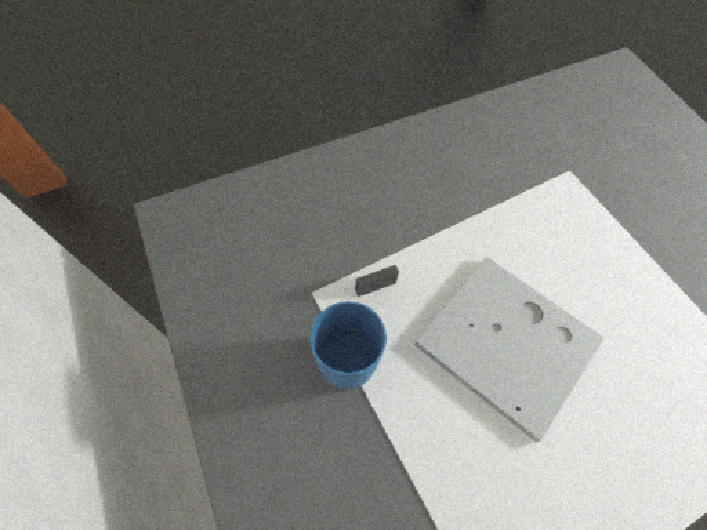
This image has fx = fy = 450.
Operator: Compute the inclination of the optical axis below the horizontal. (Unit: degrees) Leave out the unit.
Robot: 63
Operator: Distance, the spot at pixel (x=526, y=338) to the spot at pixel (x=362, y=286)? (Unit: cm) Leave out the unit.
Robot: 21
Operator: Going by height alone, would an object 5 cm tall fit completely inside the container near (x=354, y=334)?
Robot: yes
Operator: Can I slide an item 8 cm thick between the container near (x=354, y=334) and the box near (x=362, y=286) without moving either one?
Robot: no
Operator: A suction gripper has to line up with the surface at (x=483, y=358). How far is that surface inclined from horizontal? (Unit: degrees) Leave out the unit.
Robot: 0
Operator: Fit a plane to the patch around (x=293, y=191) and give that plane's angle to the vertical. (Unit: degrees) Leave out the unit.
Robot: 90
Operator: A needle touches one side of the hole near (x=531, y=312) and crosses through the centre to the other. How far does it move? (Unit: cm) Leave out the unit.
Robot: 3
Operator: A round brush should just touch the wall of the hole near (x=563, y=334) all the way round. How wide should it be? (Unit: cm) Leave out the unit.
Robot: 2
